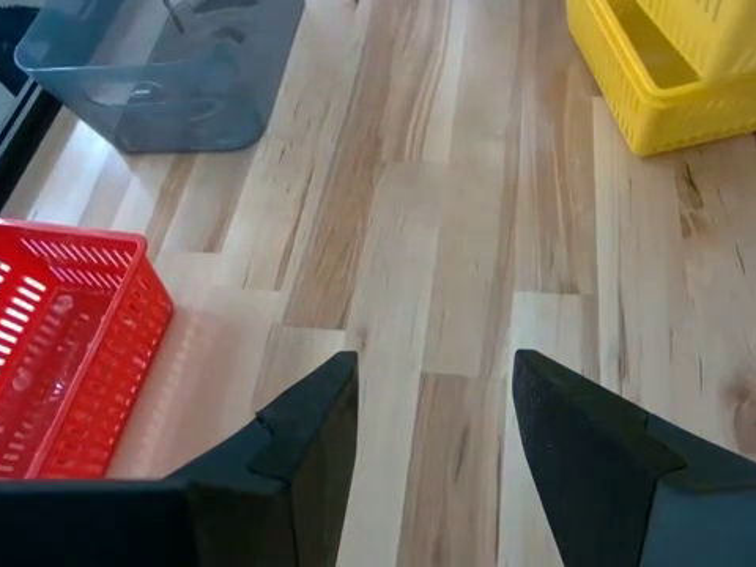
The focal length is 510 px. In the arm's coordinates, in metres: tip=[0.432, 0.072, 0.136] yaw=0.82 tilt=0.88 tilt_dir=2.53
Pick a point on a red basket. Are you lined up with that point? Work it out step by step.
Red basket: pixel (22, 352)
Where the gripper would land if lowered straight down: (473, 486)
Gap right in the image: about -0.263 m
Gap up in the image: about 0.081 m
Image right, in the arm's axes = (cos(yaw), sin(yaw)) = (cos(0.82), sin(0.82)) = (0.682, 0.731)
Image up, in the arm's axes = (-sin(yaw), cos(yaw)) = (-0.731, 0.682)
Move = gap right * image right + gap up * image up = -0.263 * (0.682, 0.731) + 0.081 * (-0.731, 0.682) = (-0.239, -0.137) m
Goal = tip + move = (0.432, 0.072) + (-0.239, -0.137) = (0.193, -0.065) m
Length of the move = sqrt((-0.239)^2 + (-0.137)^2) = 0.275 m
Lined up (within 0.02 m)? 0.275 >= 0.02, so no
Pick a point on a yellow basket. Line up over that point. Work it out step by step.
Yellow basket: pixel (678, 111)
Where the gripper would land if lowered straight down: (473, 486)
Gap right in the image: about 0.116 m
Gap up in the image: about 0.164 m
Image right, in the arm's axes = (cos(yaw), sin(yaw)) = (cos(0.82), sin(0.82)) = (0.682, 0.731)
Image up, in the arm's axes = (-sin(yaw), cos(yaw)) = (-0.731, 0.682)
Move = gap right * image right + gap up * image up = 0.116 * (0.682, 0.731) + 0.164 * (-0.731, 0.682) = (-0.041, 0.197) m
Goal = tip + move = (0.432, 0.072) + (-0.041, 0.197) = (0.391, 0.269) m
Length of the move = sqrt((-0.041)^2 + 0.197^2) = 0.201 m
Lined up before moving (within 0.02 m)? 0.201 >= 0.02, so no
